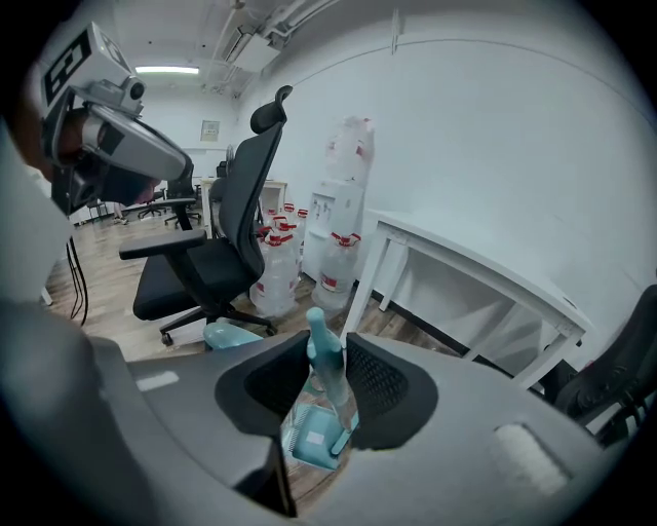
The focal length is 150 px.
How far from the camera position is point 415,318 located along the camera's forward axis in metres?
1.018

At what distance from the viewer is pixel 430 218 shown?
0.830 metres

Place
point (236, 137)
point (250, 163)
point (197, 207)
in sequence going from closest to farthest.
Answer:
point (250, 163), point (197, 207), point (236, 137)

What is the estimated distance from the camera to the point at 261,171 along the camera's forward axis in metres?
0.436

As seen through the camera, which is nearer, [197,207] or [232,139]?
[197,207]

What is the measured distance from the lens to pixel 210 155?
9.916 feet

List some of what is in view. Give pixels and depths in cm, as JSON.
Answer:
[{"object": "teal broom", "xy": [323, 361], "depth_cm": 8.9}]

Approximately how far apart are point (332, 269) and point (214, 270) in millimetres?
685

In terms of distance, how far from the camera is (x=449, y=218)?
0.754 meters

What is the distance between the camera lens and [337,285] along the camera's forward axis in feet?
3.389

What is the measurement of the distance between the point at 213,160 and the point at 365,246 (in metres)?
4.574

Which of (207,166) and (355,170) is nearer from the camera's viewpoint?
(355,170)

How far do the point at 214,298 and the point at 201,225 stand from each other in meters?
2.515

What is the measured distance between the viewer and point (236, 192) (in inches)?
22.31

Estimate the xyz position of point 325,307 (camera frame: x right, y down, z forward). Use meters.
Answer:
(-0.012, 0.352, 1.098)

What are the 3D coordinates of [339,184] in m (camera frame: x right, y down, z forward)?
(0.075, -0.485, 0.942)

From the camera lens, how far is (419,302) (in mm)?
981

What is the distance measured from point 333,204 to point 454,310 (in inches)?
42.00
